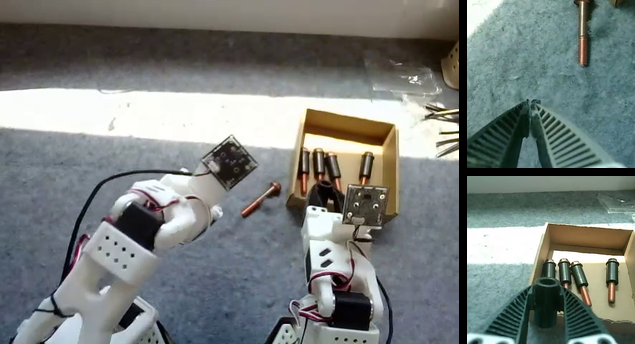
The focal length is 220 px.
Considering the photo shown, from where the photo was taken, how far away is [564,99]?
22.9 centimetres

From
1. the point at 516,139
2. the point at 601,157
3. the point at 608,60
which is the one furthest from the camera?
the point at 608,60

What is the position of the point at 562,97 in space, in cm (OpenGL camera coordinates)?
(1.1, -1.4, -22.9)

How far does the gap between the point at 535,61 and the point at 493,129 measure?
0.141 meters

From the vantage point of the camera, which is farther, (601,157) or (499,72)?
(499,72)

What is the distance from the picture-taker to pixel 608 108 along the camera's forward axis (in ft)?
0.725

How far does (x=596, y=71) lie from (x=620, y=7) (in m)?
0.070

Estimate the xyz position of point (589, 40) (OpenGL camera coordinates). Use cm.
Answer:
(4.0, 4.4, -23.0)

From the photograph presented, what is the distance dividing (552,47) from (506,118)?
0.449ft

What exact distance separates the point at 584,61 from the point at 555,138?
0.451 ft

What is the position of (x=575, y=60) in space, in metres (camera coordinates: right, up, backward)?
(0.026, 0.025, -0.231)

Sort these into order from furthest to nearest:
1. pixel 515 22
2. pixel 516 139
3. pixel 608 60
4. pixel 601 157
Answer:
pixel 515 22 > pixel 608 60 > pixel 516 139 > pixel 601 157

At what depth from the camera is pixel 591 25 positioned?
0.759 feet

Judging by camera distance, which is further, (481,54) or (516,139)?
(481,54)

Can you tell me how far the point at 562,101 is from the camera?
22.9cm

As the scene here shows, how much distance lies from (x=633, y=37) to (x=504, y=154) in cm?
18.2

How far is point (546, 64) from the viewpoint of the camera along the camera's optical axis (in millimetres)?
235

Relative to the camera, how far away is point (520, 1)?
0.248m

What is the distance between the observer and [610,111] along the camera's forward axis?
0.221 metres

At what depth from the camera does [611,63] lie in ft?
0.737

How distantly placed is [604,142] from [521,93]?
0.095 m

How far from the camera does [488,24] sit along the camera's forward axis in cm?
25.1
